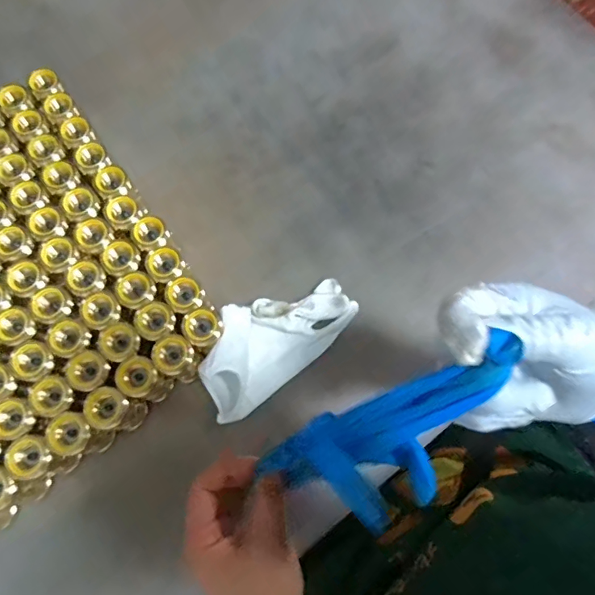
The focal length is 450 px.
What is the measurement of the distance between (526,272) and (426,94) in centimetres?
21.7

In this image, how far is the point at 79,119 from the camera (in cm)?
41.3

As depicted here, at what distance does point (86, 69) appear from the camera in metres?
0.509

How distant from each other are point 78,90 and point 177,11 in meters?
0.154

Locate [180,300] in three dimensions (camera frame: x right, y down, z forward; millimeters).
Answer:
(-99, 2, 381)

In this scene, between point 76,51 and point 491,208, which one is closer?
point 491,208

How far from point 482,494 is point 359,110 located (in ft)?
1.261

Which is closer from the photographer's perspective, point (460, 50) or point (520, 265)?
point (520, 265)

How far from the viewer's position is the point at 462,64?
1.627ft

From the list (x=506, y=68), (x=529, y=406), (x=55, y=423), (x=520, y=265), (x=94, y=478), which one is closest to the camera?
(x=529, y=406)

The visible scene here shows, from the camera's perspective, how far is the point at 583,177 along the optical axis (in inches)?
18.63

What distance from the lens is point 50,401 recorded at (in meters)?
0.353

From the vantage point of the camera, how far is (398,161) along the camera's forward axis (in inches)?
18.57

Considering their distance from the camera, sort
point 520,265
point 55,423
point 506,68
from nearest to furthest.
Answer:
1. point 55,423
2. point 520,265
3. point 506,68

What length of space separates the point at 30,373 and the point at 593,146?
58.4 cm

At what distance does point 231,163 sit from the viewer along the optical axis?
0.469 meters

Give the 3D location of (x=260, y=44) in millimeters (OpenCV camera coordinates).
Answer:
(-42, -283, 505)

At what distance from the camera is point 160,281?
14.95 inches

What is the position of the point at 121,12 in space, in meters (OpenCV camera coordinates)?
(-0.206, -0.333, 0.528)

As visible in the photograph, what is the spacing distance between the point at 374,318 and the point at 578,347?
21.9 centimetres

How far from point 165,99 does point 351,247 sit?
0.262 m

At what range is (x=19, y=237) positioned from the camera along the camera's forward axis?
383mm

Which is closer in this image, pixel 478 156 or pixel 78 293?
pixel 78 293
